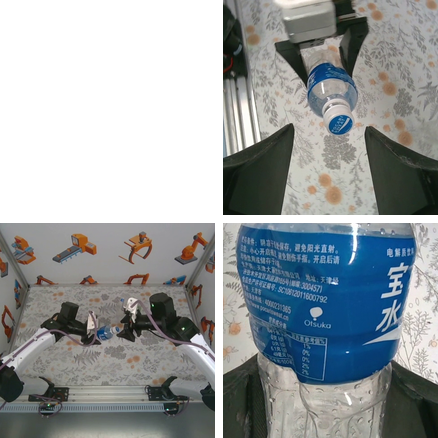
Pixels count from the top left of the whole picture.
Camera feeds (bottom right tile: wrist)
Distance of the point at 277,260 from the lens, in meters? 0.064 m
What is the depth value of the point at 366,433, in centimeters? 9.6 cm
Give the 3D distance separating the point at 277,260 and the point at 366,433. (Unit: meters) 0.073 m
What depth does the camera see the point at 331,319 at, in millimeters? 65 mm
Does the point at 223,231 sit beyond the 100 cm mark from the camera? no
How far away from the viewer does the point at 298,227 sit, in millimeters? 60 mm
